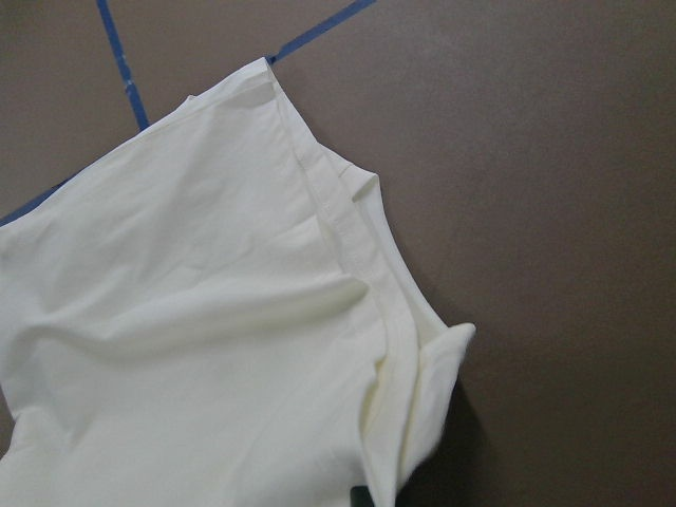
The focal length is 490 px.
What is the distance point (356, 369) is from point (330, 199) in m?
0.122

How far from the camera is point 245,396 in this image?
314mm

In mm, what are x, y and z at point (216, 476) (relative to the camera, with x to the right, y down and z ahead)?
(-75, 138, 299)

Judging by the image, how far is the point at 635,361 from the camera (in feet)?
0.879

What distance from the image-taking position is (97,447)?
13.48 inches

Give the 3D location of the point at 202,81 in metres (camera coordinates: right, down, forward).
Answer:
(-0.116, -0.144, 0.412)

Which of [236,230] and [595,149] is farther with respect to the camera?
[236,230]

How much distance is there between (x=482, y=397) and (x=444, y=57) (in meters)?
0.235

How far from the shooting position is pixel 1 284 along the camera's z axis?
41.1 cm

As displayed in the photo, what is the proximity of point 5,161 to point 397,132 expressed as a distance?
1.221 ft

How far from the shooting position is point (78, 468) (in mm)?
340

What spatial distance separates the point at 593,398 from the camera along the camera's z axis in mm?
269

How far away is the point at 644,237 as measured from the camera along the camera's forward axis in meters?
0.283

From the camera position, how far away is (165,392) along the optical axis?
33.2cm

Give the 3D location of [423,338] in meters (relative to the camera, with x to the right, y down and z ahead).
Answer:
(0.050, 0.051, 0.290)

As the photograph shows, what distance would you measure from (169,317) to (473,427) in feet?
0.707

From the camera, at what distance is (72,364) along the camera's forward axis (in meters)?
0.368

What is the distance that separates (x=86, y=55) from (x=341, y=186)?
1.005 feet

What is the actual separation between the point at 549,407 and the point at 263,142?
26.4 cm

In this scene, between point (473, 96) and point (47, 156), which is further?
point (47, 156)

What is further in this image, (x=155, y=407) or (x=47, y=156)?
(x=47, y=156)

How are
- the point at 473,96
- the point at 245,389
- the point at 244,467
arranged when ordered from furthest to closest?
the point at 473,96, the point at 245,389, the point at 244,467

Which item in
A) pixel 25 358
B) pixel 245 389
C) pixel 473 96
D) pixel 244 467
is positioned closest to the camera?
pixel 244 467
